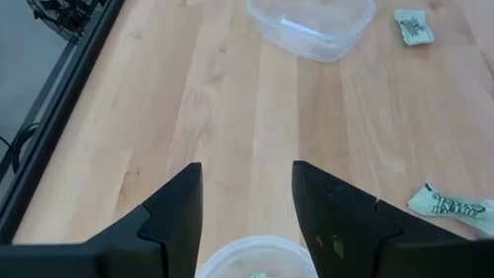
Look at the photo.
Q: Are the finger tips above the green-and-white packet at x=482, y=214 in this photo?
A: Yes.
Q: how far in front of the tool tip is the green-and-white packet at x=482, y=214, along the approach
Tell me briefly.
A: Approx. 10.0 cm.
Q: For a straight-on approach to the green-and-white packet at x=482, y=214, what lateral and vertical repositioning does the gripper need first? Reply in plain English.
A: 18.8 cm to the right and 9.3 cm down to line up with the green-and-white packet at x=482, y=214.
